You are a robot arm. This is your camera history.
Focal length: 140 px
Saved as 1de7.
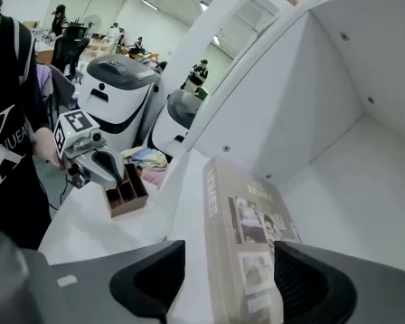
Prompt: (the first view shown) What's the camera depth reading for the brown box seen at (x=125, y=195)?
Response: Roughly 56.9 cm.

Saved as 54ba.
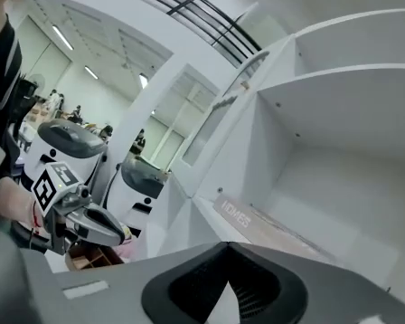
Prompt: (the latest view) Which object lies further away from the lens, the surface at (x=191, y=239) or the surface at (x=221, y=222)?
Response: The surface at (x=191, y=239).

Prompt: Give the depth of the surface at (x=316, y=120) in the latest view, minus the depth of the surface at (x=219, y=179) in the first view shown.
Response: 8.4 cm.

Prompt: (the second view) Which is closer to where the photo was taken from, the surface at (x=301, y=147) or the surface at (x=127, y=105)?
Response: The surface at (x=301, y=147).

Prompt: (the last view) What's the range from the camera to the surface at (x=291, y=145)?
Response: Roughly 40.5 cm.

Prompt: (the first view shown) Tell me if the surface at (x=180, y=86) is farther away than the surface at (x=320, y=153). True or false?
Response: True.

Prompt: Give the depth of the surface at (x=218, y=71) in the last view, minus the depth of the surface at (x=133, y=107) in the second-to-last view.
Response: 73.4 cm.

